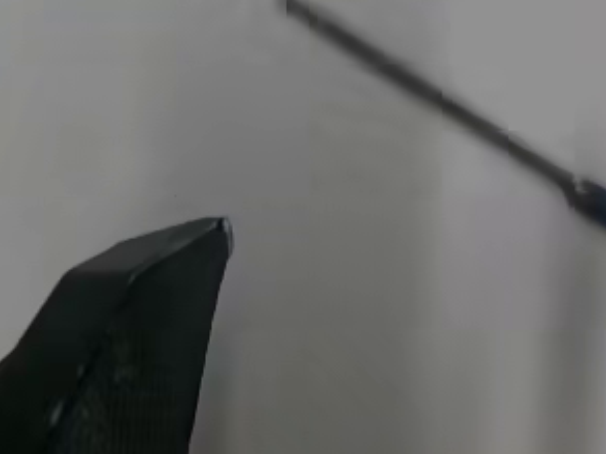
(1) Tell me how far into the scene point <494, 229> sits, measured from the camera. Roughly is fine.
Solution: approximately 18 cm
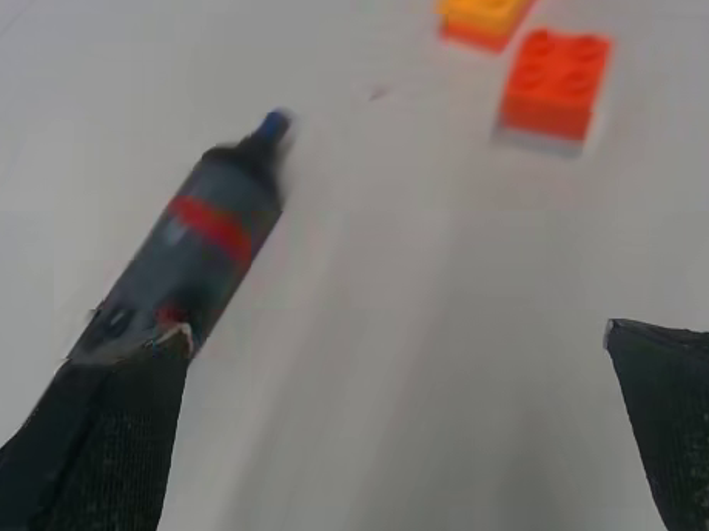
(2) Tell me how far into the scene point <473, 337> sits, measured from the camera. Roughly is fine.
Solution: approximately 19 cm
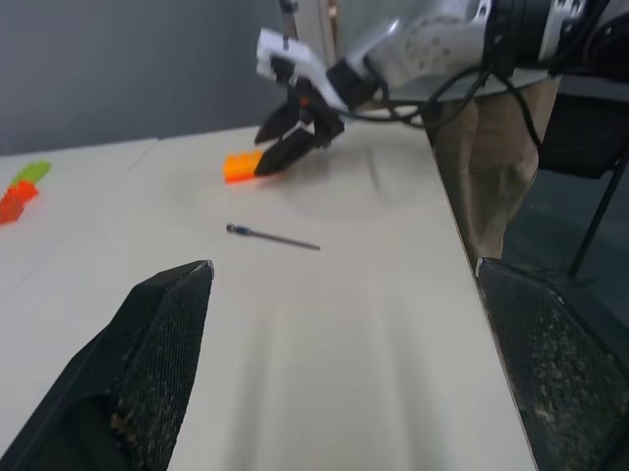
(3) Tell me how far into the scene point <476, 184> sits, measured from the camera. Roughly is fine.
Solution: approximately 77 cm
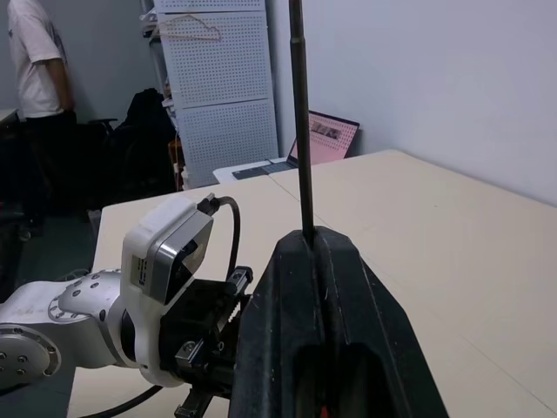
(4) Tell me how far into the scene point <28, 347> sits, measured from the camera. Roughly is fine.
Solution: approximately 22 cm
